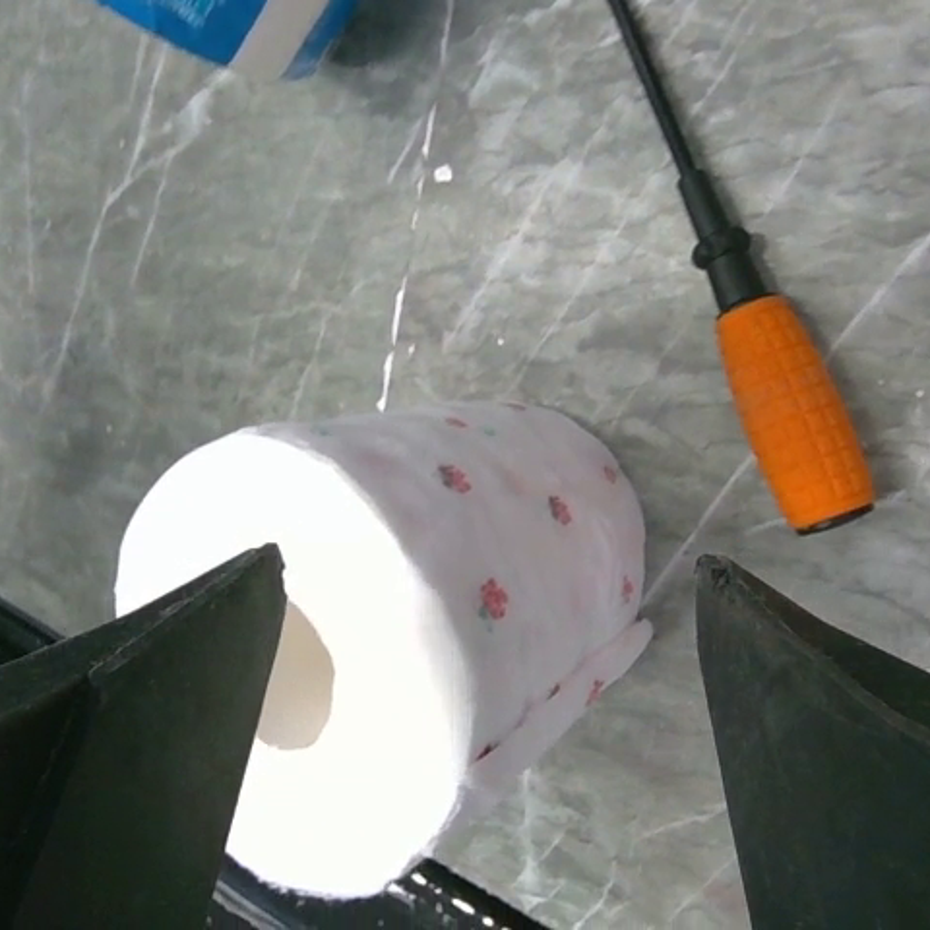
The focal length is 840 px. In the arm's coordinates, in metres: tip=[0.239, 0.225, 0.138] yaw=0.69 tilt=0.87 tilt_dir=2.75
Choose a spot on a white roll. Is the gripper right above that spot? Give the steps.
White roll: at (450, 514)
Where the gripper would land: (702, 473)
Gap right in the picture ≈ -0.028 m
Gap up in the picture ≈ 0.001 m
Picture right, in the arm's axes = (cos(yaw), sin(yaw)) = (cos(0.69), sin(0.69)) = (0.771, 0.637)
Picture up, in the arm's axes = (-sin(yaw), cos(yaw)) = (-0.637, 0.771)
Move = gap right × picture right + gap up × picture up = -0.028 × (0.771, 0.637) + 0.001 × (-0.637, 0.771) = (-0.022, -0.017) m
Target = tip + move = (0.239, 0.225) + (-0.022, -0.017) = (0.217, 0.208) m
Distance to move = √((-0.022)² + (-0.017)²) = 0.028 m
Lined up (within 0.02 m)? 0.028 ≥ 0.02, so no
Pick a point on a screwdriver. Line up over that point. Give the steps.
Screwdriver: at (787, 398)
Where the gripper would land: (702, 473)
Gap right in the picture ≈ 0.030 m
Gap up in the picture ≈ 0.025 m
Picture right, in the arm's axes = (cos(yaw), sin(yaw)) = (cos(0.69), sin(0.69)) = (0.771, 0.637)
Picture up, in the arm's axes = (-sin(yaw), cos(yaw)) = (-0.637, 0.771)
Move = gap right × picture right + gap up × picture up = 0.030 × (0.771, 0.637) + 0.025 × (-0.637, 0.771) = (0.007, 0.038) m
Target = tip + move = (0.239, 0.225) + (0.007, 0.038) = (0.246, 0.263) m
Distance to move = √(0.007² + 0.038²) = 0.039 m
Lined up already (within 0.02 m)? 0.039 ≥ 0.02, so no
